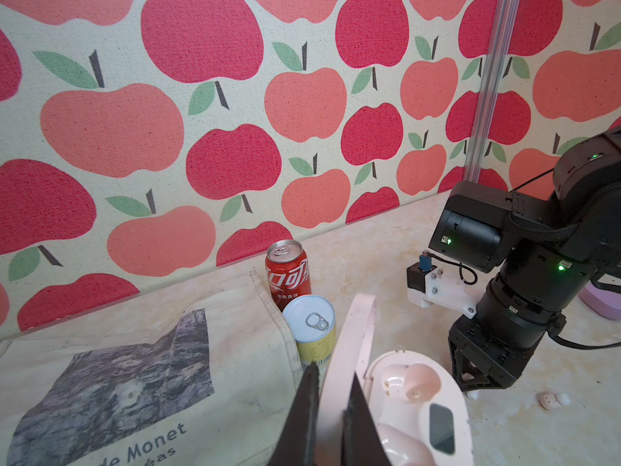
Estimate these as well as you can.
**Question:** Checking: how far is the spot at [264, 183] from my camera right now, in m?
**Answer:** 0.581 metres

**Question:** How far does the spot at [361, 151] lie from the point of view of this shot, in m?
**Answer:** 0.648 metres

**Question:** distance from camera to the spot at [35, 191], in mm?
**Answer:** 441 millimetres

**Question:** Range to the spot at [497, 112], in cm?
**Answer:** 70.6 centimetres

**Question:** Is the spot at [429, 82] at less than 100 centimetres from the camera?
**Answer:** Yes

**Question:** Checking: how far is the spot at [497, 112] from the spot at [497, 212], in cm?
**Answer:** 72.2 centimetres

